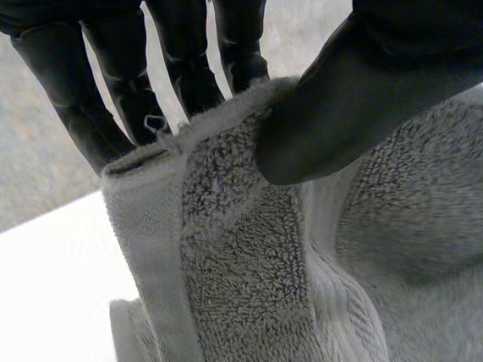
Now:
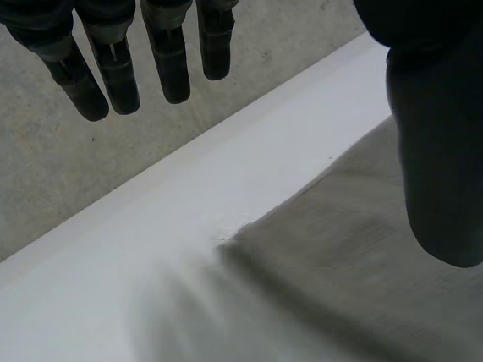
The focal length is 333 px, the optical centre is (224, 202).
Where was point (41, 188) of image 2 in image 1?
[30, 174]
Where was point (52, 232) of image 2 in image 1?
[33, 221]
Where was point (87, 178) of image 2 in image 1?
[79, 171]
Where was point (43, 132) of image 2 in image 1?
[42, 118]
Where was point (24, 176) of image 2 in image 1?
[15, 160]
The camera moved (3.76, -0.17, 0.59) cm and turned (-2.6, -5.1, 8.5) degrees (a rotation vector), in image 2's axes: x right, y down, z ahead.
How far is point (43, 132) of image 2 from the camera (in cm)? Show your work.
In image 1: (42, 118)
Lens distortion: small
Without the rotation = (42, 118) rotated by (2.6, 5.1, -8.5) degrees = (66, 131)
Shift in x = 66 - 43 = 23 px
Pixels from centre = 66 - 224 = -158 px
Depth = (focal length · move right - pixels from centre · move ahead) / shift = (333 · 3.76 - (-158) · 0.59) / 23 = (1252.08 - (-93.22)) / 23 = 1345.3 / 23 = 58.5 cm
